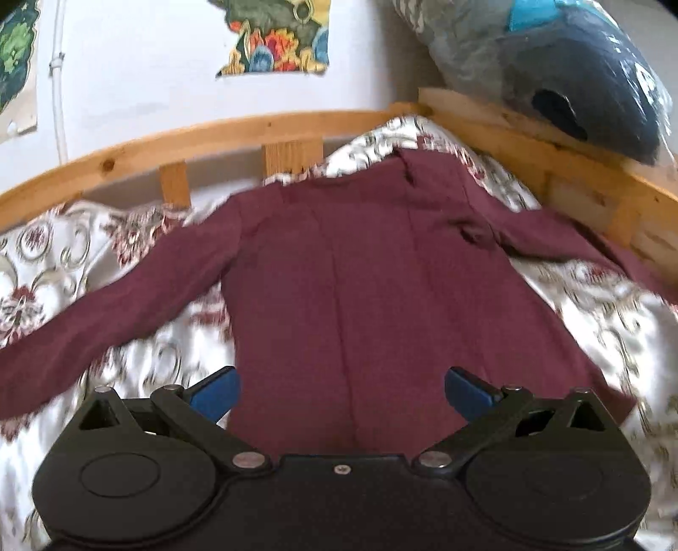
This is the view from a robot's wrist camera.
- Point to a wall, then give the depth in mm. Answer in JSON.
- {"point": [162, 63], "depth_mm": 369}
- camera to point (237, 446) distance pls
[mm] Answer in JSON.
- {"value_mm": 64}
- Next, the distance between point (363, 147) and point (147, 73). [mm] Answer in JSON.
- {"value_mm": 414}
